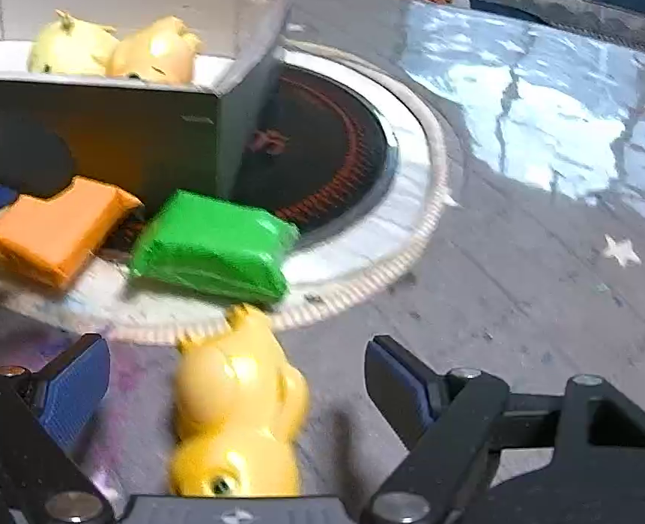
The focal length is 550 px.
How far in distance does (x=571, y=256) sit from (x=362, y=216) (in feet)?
0.354

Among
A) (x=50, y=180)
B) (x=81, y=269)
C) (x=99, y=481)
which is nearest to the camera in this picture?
(x=50, y=180)

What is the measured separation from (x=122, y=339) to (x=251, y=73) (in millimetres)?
130

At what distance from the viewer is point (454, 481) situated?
67 millimetres

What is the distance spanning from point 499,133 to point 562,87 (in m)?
0.127

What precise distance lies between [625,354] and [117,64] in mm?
294

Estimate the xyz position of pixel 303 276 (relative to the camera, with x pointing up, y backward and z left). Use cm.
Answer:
(-0.6, -23.8, 0.8)

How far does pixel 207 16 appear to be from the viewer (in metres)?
0.364

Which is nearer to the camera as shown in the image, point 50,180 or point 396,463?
point 50,180

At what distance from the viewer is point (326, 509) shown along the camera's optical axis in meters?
0.061

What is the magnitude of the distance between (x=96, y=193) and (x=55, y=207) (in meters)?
0.021

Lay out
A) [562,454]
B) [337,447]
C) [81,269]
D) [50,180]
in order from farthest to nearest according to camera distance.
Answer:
[81,269], [337,447], [50,180], [562,454]

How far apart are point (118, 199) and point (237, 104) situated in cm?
6.8

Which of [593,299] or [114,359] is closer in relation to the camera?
[114,359]

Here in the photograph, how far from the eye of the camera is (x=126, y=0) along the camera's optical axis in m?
0.359

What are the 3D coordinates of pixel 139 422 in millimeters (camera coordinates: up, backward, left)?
(-55, -175, 60)

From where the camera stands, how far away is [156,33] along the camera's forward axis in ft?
0.943

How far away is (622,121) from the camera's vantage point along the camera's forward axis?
383 millimetres

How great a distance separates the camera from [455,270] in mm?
245

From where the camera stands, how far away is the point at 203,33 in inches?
14.63

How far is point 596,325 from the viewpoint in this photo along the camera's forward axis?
0.226m

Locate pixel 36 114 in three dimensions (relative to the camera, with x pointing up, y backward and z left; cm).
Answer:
(6.6, -22.2, 12.8)

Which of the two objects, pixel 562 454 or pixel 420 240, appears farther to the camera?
pixel 420 240
